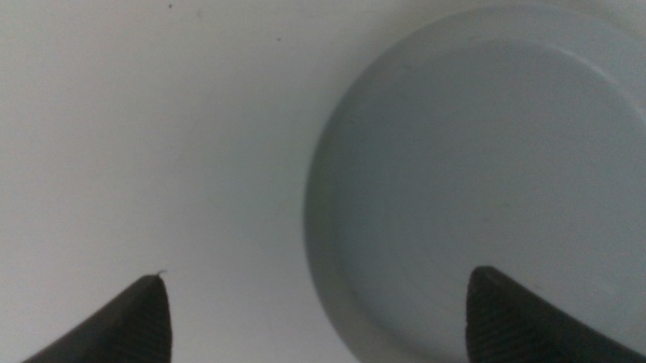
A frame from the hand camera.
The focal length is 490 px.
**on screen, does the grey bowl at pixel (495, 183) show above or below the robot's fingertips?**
above

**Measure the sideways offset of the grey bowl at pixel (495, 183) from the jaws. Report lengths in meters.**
0.088 m to the right

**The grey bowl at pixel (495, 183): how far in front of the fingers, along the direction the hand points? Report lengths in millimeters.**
116 mm

